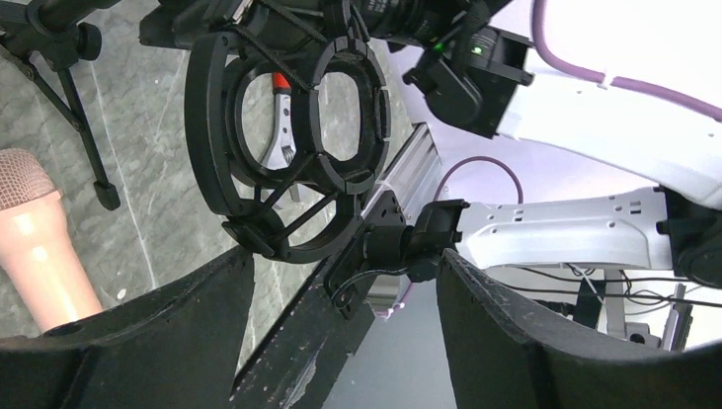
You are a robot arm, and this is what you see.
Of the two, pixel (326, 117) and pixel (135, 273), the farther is pixel (326, 117).
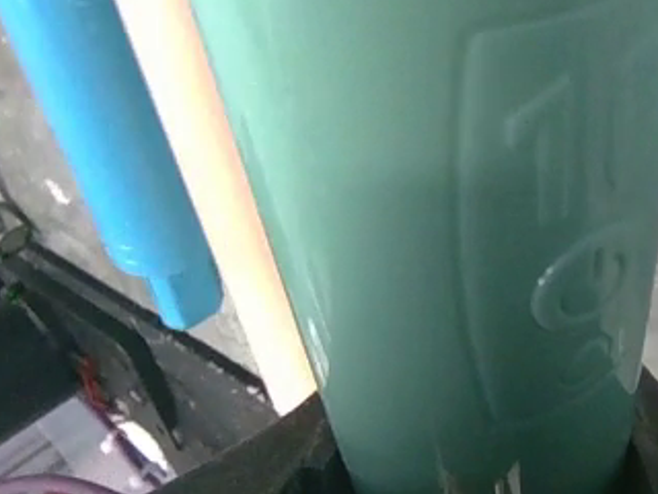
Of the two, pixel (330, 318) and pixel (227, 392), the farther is pixel (227, 392).
